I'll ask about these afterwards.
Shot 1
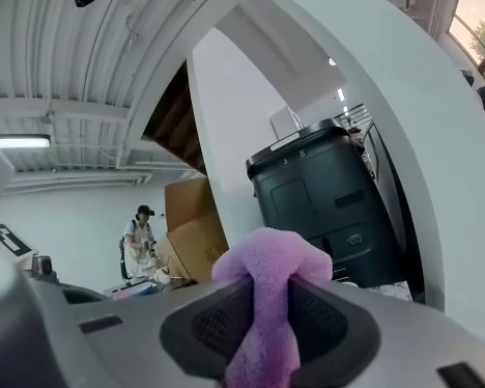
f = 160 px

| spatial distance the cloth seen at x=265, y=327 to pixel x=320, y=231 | 550 mm |
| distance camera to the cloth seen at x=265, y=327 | 93 mm |
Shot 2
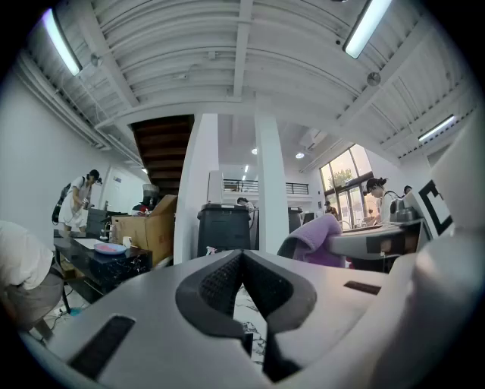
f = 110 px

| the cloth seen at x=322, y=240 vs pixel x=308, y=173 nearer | the cloth seen at x=322, y=240 |
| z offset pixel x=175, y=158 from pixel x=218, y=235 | 1104 mm |
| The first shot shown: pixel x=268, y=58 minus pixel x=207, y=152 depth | 1930 mm |
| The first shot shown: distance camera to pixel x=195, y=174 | 4104 mm |
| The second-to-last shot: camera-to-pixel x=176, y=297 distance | 69 mm |
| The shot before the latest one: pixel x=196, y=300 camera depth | 68 mm |
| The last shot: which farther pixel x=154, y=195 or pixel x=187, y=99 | pixel x=154, y=195 |
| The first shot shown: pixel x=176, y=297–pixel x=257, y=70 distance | 3362 mm |
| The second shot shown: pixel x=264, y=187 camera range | 996 mm |
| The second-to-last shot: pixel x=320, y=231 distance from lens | 558 mm |
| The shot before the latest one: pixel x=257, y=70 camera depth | 2490 mm |
